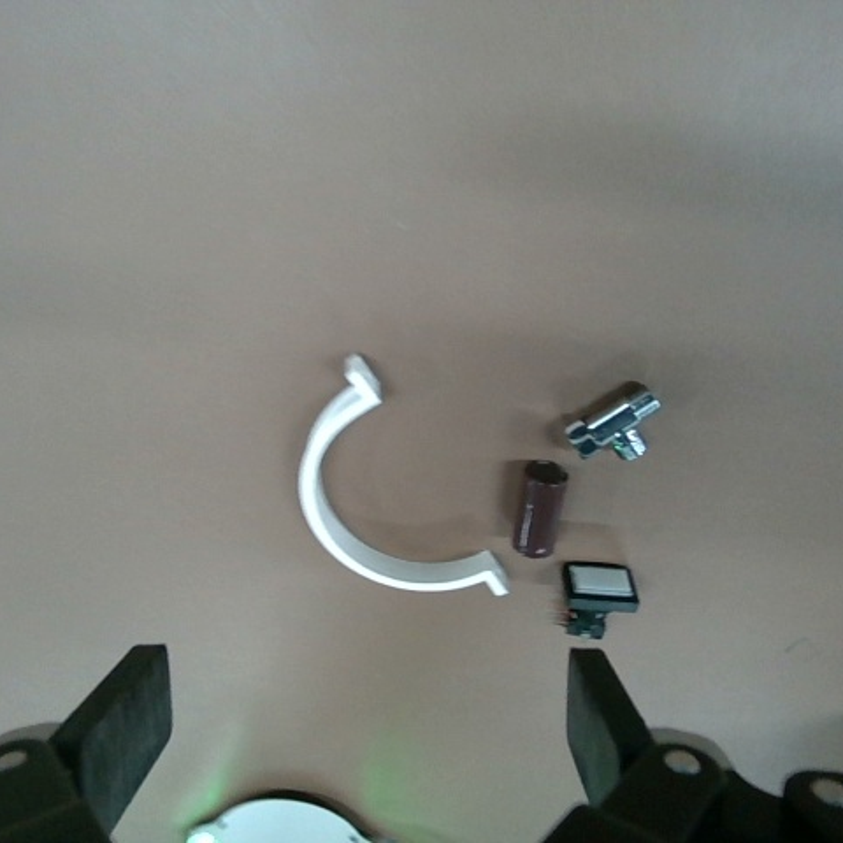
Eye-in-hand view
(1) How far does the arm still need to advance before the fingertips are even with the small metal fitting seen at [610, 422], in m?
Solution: 0.262
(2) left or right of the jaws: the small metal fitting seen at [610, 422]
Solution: right
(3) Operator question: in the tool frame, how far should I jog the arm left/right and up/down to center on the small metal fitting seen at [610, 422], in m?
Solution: right: 0.133, up: 0.044
